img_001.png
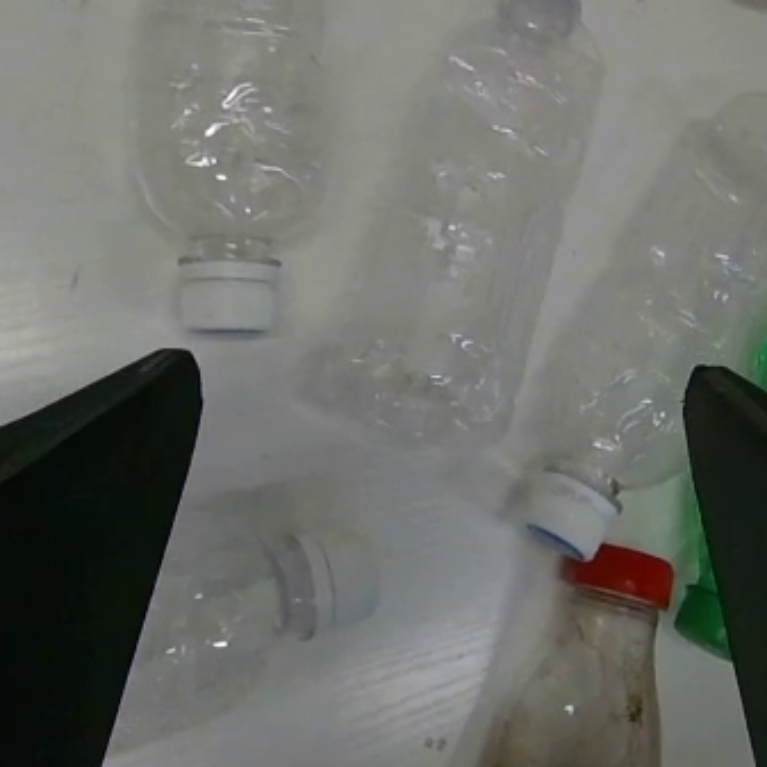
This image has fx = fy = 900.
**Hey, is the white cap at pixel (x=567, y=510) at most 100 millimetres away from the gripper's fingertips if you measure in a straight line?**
No.

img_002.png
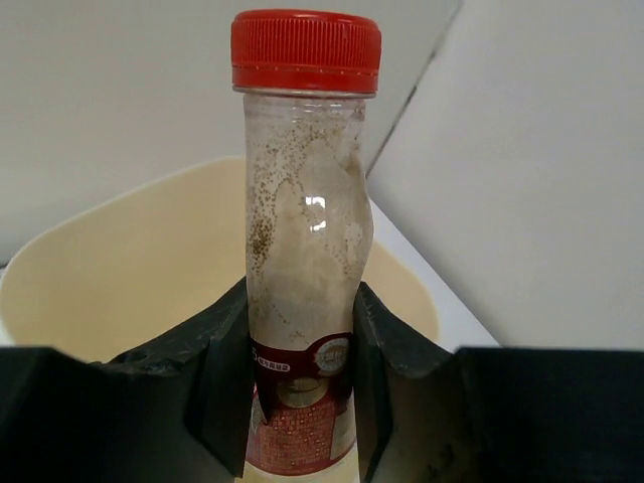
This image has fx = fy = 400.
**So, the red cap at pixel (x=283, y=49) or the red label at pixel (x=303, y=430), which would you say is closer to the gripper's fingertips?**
The red label.

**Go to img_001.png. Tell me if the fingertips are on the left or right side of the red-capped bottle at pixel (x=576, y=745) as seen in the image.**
Left.

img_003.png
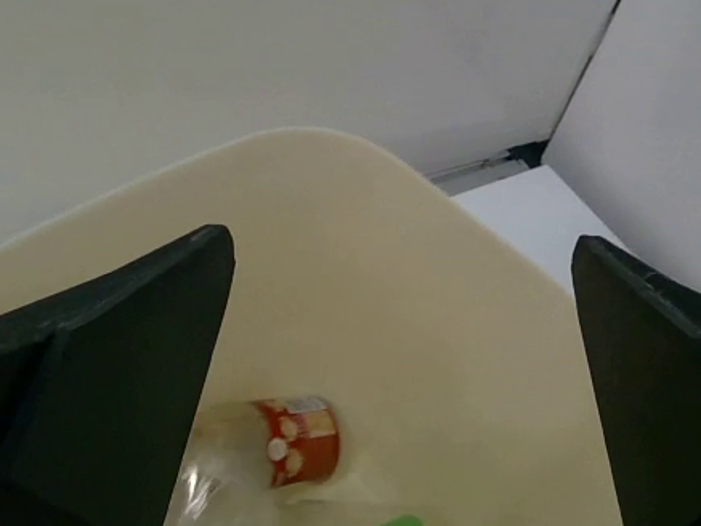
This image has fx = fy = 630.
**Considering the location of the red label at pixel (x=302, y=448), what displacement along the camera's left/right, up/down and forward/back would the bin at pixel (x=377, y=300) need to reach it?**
Left 47 millimetres, down 93 millimetres, forward 43 millimetres.

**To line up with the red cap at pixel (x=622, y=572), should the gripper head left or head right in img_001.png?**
Right.

